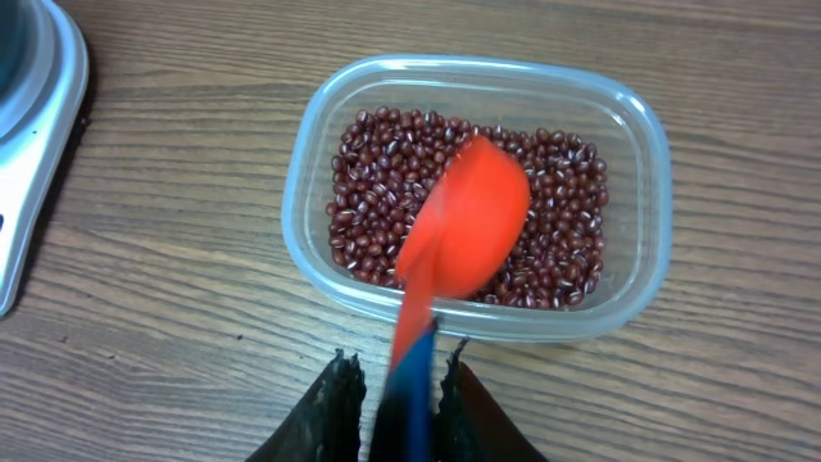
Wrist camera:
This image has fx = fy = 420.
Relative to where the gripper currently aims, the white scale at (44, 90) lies 22.8cm left and 4.3cm up.
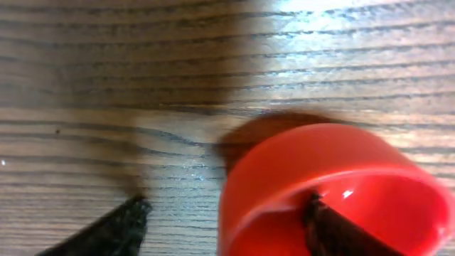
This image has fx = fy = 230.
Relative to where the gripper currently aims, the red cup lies 2.9cm right and 3.6cm up.
